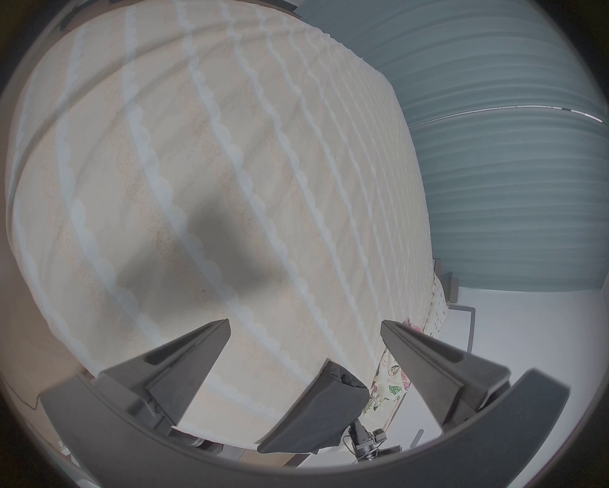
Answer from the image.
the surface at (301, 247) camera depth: 20.9 cm
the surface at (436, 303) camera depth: 105.0 cm
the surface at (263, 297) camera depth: 17.3 cm
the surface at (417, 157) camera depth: 108.3 cm
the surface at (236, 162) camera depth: 15.0 cm
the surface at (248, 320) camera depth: 16.0 cm
